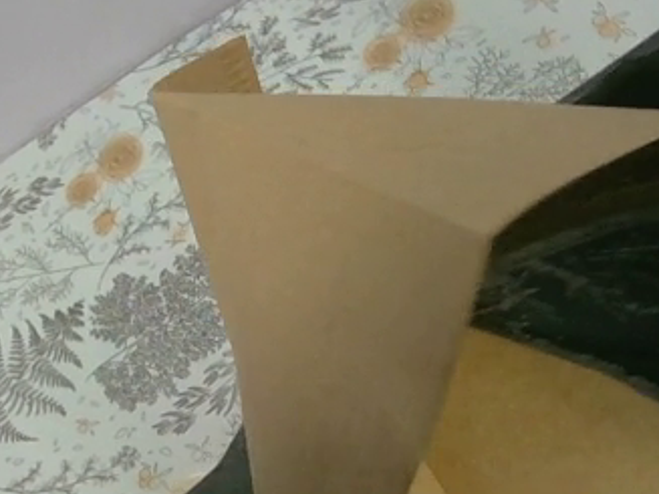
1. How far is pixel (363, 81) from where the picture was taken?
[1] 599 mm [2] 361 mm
[1]
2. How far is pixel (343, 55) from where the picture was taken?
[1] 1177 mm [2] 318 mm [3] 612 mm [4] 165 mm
[3]
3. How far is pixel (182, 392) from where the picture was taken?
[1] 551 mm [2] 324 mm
[1]
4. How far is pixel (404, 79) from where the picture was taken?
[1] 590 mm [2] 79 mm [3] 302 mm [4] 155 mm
[1]
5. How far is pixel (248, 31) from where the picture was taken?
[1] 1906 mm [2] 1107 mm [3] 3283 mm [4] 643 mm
[4]
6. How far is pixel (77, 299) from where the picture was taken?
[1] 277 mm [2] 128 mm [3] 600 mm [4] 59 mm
[3]
